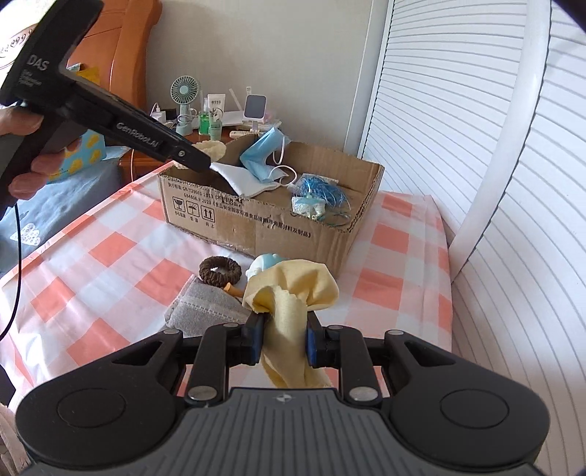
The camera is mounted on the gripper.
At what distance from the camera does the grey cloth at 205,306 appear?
About 24.2 cm
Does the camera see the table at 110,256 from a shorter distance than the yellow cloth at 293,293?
No
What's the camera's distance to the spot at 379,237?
About 38.1 cm
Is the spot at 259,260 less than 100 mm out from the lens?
No
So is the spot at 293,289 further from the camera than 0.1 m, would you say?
Yes
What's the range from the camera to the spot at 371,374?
About 6.8 cm
